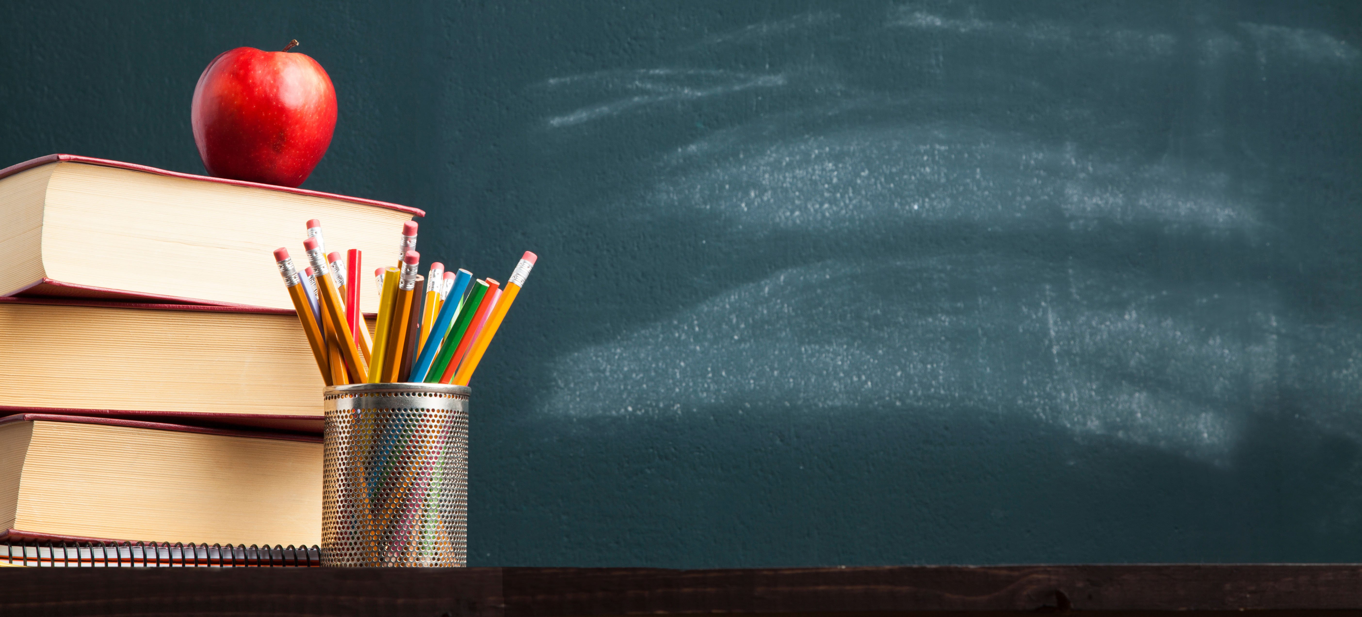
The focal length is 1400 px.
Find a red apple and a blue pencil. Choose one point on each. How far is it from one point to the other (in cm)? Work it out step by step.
Red apple: at (263, 116), depth ≈ 83.3 cm
Blue pencil: at (440, 327), depth ≈ 77.3 cm
Difference in the image plane ≈ 17.0 cm
Depth difference = 83.3 - 77.3 = 6.0 cm
Total distance = √(difference in the image plane² + depth difference²) = √(17.0² + 6.0²) = 18.0 cm
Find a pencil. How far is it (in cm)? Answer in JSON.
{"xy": [335, 312], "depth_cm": 75.2}
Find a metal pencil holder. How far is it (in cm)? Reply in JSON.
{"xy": [395, 476], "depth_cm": 73.6}
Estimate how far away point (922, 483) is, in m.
1.135
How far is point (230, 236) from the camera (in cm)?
79.3
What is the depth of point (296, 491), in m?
0.807
